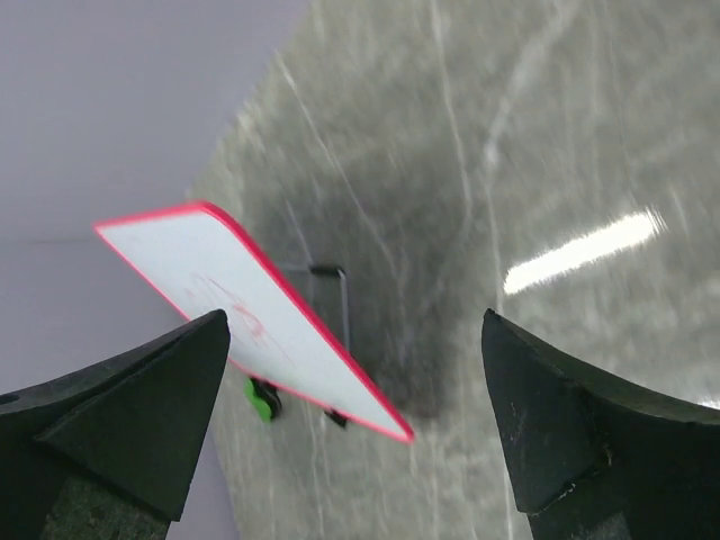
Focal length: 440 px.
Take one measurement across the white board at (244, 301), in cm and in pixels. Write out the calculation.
Actual size ≈ 28.8 cm
Edges: (151, 213), (383, 433)
Size in pixels = √((383 − 151)² + (433 − 213)²) = 320 px
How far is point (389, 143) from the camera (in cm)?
41.7
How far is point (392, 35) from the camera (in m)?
0.399
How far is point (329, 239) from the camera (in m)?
0.501
